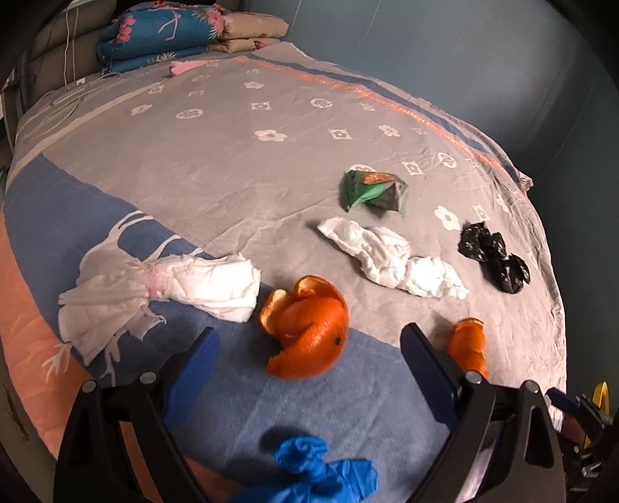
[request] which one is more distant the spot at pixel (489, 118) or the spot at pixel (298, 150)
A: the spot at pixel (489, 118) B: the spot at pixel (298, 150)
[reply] A
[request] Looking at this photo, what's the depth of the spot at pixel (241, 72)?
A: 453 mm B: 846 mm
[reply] A
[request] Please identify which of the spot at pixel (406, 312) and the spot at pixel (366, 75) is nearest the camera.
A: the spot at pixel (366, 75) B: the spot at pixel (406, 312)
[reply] B
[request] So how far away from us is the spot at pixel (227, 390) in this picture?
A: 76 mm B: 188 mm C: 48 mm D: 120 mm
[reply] D
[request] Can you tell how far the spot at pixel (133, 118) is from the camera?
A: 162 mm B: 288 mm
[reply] B
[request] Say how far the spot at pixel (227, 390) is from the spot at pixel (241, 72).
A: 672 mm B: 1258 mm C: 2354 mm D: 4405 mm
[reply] A
